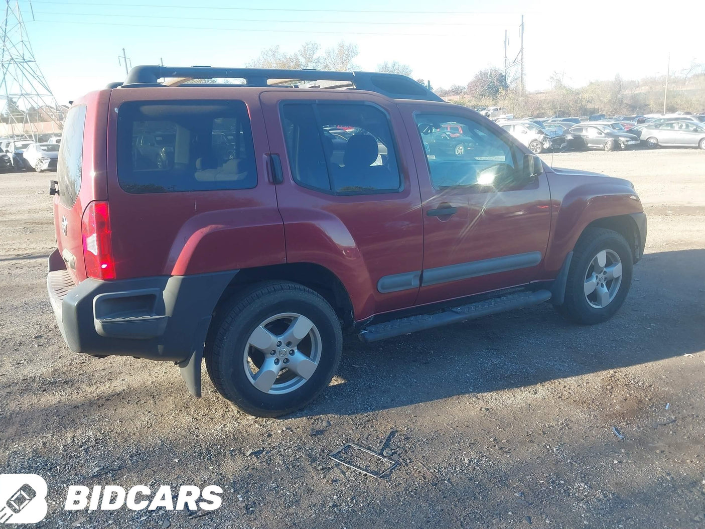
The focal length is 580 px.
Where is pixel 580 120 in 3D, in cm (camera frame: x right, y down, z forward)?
(1545, -979, 3929)

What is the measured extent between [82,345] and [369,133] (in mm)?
2301

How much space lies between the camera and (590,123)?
97.3 ft

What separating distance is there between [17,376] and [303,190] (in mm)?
2623

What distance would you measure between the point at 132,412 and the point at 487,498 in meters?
2.32

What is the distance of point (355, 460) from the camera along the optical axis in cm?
326

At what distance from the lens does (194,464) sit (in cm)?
323

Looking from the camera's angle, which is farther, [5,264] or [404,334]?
[5,264]

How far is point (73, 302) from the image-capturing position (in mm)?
3214

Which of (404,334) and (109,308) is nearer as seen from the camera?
(109,308)

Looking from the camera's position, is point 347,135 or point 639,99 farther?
point 639,99

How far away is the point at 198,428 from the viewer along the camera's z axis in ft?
11.9

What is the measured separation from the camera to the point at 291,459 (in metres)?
3.28

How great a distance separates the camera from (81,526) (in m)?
2.75

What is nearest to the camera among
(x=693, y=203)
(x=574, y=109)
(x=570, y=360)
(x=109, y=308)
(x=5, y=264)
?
(x=109, y=308)

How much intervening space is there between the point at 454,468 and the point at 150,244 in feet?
6.86

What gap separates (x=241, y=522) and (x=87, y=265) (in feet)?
5.41

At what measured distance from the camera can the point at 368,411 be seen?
3.80 meters

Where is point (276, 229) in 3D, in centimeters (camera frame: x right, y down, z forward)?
(-46, -21, 352)

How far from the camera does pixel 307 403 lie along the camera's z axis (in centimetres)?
382

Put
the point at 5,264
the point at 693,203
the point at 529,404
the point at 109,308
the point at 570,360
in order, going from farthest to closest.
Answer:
the point at 693,203
the point at 5,264
the point at 570,360
the point at 529,404
the point at 109,308

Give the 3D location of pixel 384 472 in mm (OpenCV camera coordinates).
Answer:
(171, 1125, 3136)

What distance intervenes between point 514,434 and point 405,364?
1.20 m
